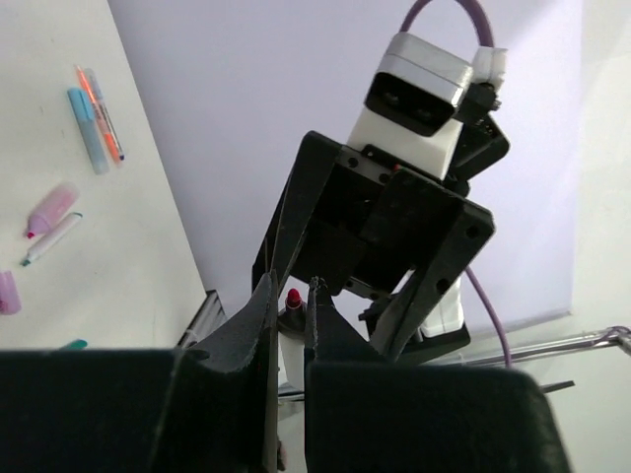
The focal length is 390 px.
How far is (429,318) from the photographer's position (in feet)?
1.576

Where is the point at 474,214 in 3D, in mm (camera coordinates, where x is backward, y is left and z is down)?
(-196, -82, -13)

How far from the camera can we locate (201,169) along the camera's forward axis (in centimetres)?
82.0

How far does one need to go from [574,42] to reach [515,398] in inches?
38.01

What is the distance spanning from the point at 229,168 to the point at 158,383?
0.820 meters

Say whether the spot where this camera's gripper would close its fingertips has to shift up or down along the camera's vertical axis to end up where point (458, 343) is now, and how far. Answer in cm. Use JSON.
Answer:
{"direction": "down", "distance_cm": 11.8}

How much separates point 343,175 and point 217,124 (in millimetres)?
640

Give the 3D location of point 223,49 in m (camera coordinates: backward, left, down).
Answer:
(-0.749, 0.177, -0.370)

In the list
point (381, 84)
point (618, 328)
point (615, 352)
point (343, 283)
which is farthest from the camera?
point (615, 352)

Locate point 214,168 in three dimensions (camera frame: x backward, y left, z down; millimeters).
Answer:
(-820, 212, -149)

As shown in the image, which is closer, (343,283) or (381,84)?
(381,84)

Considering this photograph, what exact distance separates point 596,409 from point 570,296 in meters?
0.402

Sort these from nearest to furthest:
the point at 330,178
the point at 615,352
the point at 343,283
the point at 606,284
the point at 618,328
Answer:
the point at 330,178
the point at 343,283
the point at 618,328
the point at 606,284
the point at 615,352

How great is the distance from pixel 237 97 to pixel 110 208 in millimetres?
351

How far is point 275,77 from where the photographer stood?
76.5cm

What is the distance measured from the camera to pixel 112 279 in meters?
0.534

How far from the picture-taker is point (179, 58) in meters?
0.752

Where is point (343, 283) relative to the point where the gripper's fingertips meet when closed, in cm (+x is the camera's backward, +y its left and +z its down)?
(-10.1, -2.5, 1.1)

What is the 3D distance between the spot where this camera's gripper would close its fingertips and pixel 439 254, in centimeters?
8.9

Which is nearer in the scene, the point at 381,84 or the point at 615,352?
the point at 381,84

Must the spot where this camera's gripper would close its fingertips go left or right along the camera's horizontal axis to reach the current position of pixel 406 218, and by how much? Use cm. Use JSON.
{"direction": "right", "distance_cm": 5.8}

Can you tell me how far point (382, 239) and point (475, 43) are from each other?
2.307 ft

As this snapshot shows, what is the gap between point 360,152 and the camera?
0.720 feet

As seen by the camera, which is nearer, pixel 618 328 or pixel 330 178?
pixel 330 178

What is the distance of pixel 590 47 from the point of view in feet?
2.521

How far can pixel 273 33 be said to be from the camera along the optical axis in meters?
0.740

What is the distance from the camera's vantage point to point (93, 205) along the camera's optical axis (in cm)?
52.5
